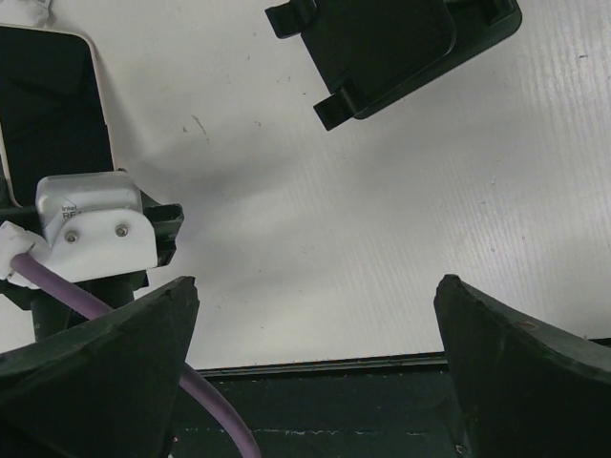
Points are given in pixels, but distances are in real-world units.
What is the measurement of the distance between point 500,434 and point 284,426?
1.233 ft

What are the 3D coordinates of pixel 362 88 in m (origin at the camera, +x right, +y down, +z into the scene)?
(0.028, -0.069, 0.202)

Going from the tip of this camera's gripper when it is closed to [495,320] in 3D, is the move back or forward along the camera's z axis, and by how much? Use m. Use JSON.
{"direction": "back", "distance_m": 0.052}

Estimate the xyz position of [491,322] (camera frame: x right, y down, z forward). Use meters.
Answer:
(0.045, 0.023, 0.098)

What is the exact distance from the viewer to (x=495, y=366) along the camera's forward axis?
96 mm

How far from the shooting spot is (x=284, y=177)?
1.077 feet

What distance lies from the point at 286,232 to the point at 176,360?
22.1 cm

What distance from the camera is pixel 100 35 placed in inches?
14.00

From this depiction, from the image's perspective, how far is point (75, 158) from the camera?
31.4cm

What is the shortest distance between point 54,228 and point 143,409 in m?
0.12

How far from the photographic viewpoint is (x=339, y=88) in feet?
0.72

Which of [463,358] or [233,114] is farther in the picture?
[233,114]

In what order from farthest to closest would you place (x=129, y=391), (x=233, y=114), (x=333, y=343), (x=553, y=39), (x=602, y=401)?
1. (x=333, y=343)
2. (x=233, y=114)
3. (x=553, y=39)
4. (x=129, y=391)
5. (x=602, y=401)

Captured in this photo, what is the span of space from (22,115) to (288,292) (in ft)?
0.78

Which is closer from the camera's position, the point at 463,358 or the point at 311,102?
the point at 463,358

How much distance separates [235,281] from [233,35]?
208 millimetres

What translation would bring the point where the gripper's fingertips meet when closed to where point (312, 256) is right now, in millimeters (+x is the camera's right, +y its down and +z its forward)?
(2, 3, 193)

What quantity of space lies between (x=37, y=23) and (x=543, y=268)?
462 millimetres

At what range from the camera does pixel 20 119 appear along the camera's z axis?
0.29 meters

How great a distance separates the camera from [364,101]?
217mm

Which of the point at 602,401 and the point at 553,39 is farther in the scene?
the point at 553,39

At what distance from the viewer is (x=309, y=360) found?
383 millimetres

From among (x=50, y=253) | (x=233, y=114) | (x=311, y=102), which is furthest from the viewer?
(x=233, y=114)

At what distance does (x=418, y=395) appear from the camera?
0.34 metres

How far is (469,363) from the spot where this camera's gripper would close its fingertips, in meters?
0.06

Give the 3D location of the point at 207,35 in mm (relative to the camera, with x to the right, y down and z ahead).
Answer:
(-74, -146, 315)

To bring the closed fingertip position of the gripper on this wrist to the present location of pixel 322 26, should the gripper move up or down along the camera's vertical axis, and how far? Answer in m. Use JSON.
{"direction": "up", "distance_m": 0.122}
